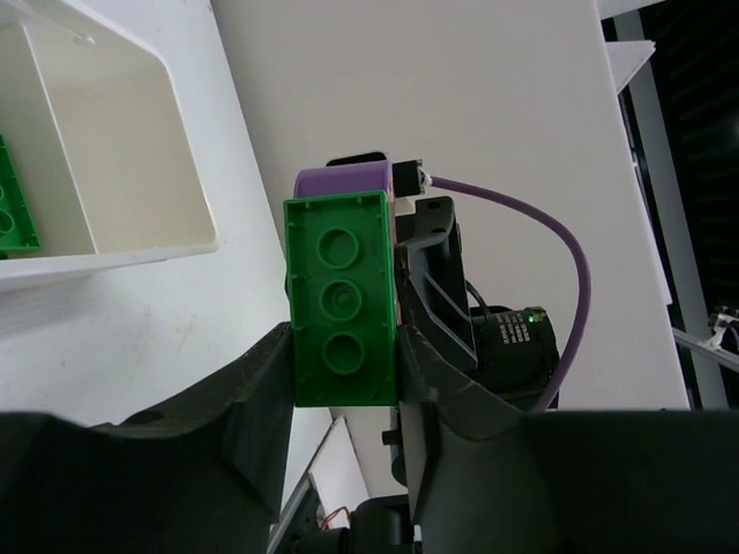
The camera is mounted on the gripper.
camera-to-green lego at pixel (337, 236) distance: 13.8 centimetres.
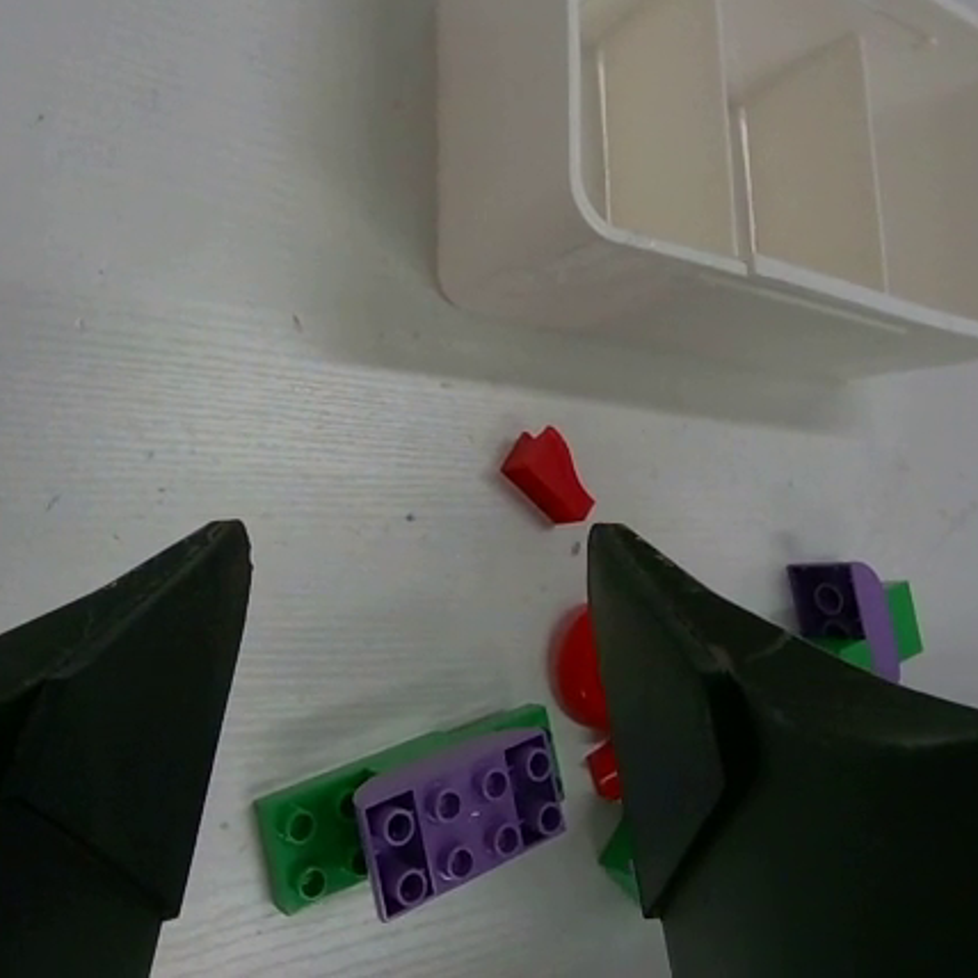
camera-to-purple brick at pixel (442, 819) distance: 24.0 centimetres.
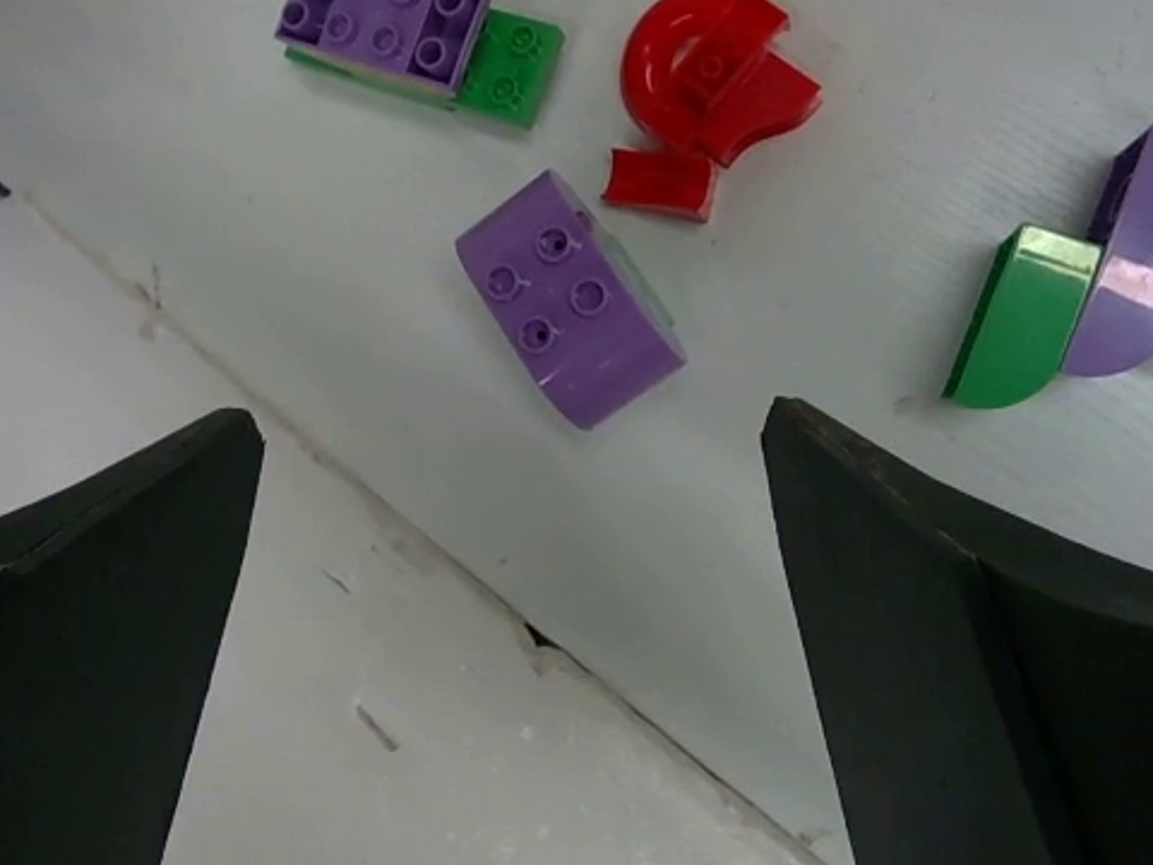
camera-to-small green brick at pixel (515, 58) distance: 28.4 centimetres.
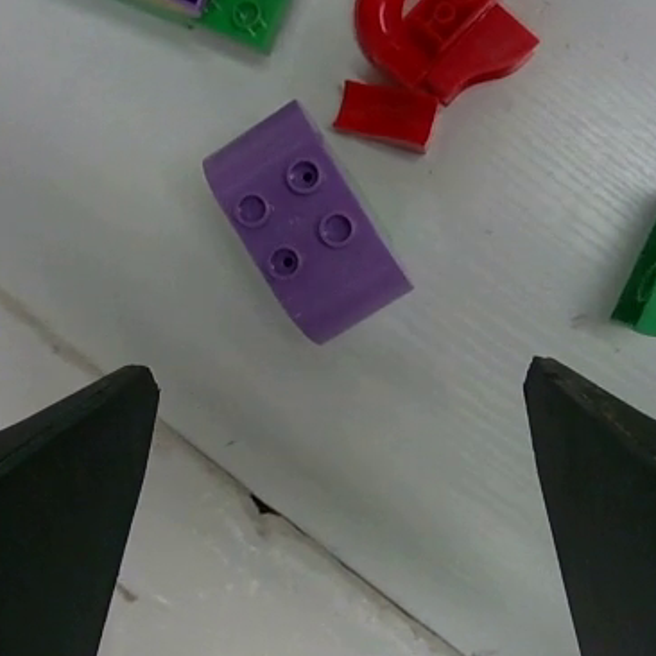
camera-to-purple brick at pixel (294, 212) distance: 18.3 centimetres.
